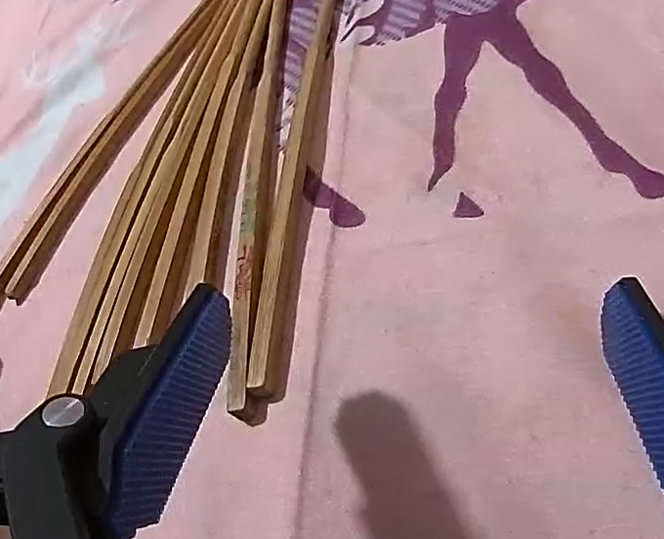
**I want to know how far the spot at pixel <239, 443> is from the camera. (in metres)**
0.148

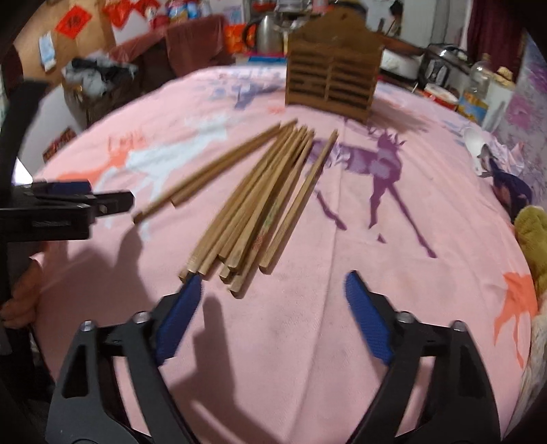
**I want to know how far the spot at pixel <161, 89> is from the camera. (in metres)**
0.441

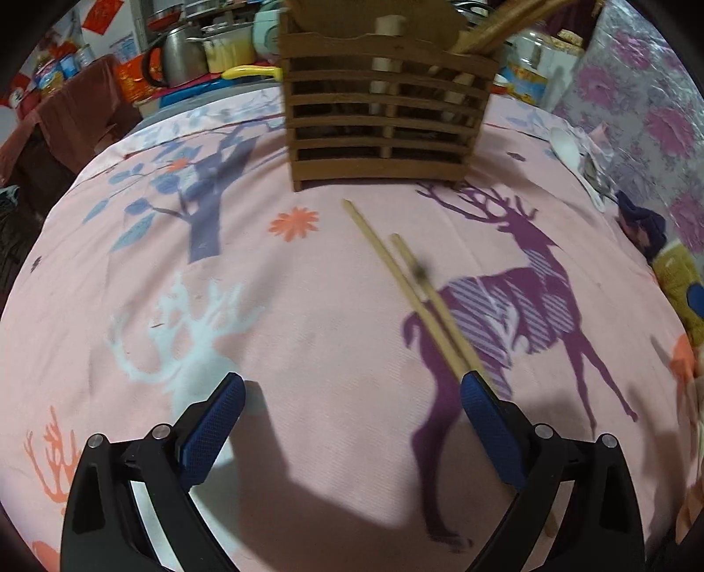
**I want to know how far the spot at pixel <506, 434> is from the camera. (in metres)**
0.070

